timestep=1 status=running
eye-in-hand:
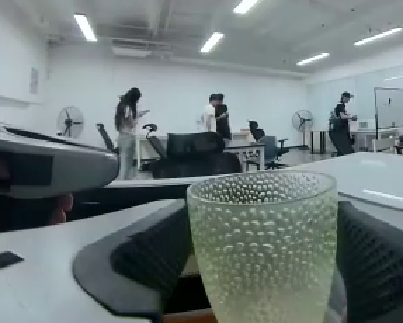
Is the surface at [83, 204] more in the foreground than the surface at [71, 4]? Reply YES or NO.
YES
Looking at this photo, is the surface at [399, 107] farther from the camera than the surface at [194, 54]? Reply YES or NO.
NO
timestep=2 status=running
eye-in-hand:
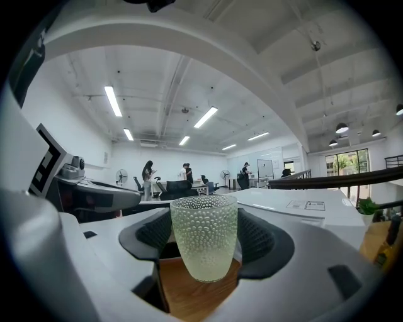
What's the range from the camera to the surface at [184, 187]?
1.30 metres
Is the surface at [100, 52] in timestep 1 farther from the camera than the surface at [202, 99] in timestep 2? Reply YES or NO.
YES
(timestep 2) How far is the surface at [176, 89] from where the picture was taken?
2.42 metres
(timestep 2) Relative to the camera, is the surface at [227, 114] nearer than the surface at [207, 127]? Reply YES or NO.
YES
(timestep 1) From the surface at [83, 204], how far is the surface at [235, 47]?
6.71 metres
